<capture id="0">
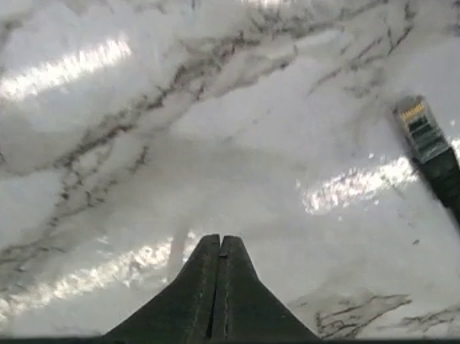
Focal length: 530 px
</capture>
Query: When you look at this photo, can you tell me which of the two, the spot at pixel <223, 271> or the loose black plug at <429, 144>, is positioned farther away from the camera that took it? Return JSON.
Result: {"value": "loose black plug at <429, 144>"}
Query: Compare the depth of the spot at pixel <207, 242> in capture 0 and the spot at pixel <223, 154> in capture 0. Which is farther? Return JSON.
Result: {"value": "spot at pixel <223, 154> in capture 0"}
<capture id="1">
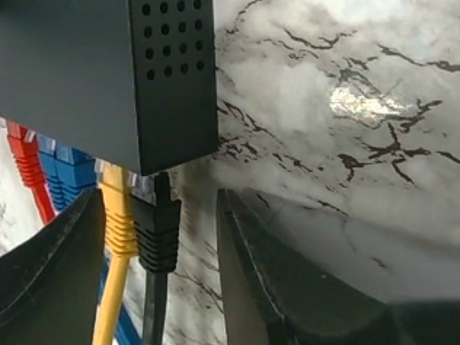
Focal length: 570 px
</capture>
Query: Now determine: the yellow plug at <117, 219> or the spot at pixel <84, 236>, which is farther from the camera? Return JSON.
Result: {"value": "yellow plug at <117, 219>"}
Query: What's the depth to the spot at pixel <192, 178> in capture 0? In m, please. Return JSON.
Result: {"value_m": 0.196}
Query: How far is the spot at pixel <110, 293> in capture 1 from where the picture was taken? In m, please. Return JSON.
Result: {"value_m": 0.173}
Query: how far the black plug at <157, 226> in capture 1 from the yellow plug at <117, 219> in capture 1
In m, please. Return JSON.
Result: {"value_m": 0.017}
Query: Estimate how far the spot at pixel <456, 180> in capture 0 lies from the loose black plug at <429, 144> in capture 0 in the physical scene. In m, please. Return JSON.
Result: {"value_m": 0.017}
